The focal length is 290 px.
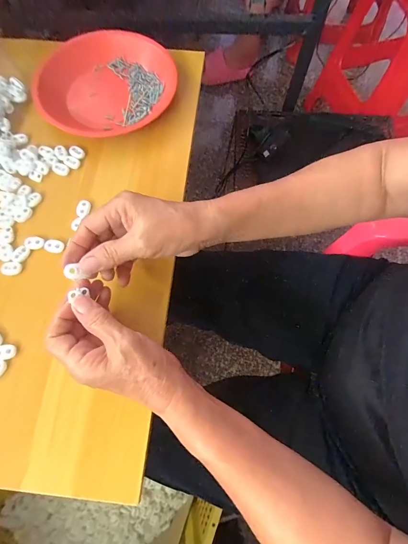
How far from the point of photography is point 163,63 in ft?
1.402

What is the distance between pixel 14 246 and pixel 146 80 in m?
0.302

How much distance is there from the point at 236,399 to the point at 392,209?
33.6 cm

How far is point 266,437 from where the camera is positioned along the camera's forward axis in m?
0.281

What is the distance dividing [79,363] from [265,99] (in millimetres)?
1258

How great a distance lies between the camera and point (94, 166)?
39.4cm

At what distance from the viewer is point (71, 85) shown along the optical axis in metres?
0.435

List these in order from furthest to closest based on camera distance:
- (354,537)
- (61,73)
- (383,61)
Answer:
(383,61)
(61,73)
(354,537)

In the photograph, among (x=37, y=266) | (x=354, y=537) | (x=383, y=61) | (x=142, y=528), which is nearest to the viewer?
(x=354, y=537)

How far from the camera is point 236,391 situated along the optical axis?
0.459 metres

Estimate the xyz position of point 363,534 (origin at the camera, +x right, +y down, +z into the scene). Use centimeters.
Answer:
(12.5, 20.6, 22.9)

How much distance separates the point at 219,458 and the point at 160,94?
0.448 m

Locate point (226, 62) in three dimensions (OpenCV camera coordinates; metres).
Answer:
(0.086, -0.795, 1.111)

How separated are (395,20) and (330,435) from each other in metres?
1.151

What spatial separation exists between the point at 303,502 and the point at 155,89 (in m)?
0.512

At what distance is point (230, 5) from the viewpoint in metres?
1.430

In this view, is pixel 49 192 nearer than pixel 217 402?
No

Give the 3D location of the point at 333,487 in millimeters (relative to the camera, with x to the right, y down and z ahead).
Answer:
(116, 194, 264)

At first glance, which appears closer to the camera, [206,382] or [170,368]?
[170,368]

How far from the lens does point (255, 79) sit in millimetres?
1112

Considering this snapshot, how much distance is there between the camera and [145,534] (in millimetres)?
631

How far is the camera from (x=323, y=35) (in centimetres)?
106.2

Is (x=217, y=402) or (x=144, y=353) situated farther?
(x=217, y=402)
